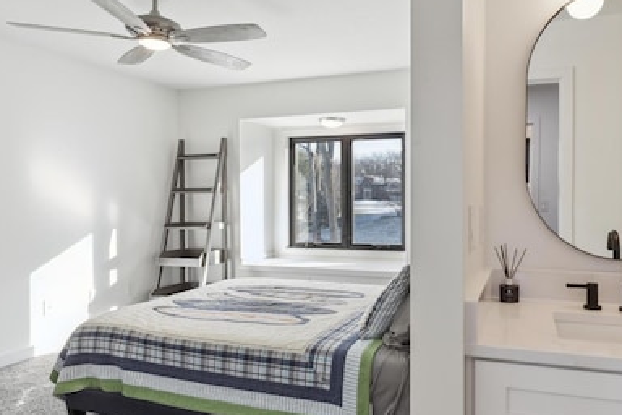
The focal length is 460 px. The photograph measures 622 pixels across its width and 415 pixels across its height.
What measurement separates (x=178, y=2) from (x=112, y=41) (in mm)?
1032

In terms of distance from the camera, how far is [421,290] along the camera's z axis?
1.07 meters

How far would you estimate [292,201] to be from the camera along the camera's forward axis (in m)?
5.34

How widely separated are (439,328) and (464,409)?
0.21 m

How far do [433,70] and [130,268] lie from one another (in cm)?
438

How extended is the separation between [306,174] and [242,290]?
2.20m

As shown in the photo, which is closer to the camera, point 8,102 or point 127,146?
point 8,102

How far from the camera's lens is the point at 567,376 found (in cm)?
99

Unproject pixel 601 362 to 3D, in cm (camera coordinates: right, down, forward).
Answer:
(66, 35, 96)

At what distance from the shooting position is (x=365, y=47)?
3.52 meters

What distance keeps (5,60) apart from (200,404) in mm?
2999

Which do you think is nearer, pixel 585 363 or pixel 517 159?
pixel 585 363

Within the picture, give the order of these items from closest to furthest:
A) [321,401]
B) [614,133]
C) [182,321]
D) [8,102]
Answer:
[614,133], [321,401], [182,321], [8,102]

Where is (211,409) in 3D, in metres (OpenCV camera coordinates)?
(-0.44, 0.93, 2.23)

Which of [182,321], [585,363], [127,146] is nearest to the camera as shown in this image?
[585,363]

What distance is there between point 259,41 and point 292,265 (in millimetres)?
2226

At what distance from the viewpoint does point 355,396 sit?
191 centimetres

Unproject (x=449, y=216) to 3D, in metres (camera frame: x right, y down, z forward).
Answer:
(0.32, 0.02, 1.02)

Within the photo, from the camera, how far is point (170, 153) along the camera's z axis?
5.19m

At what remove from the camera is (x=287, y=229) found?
5.34 m

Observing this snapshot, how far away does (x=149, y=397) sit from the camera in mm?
2387

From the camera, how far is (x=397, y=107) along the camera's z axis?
407 centimetres
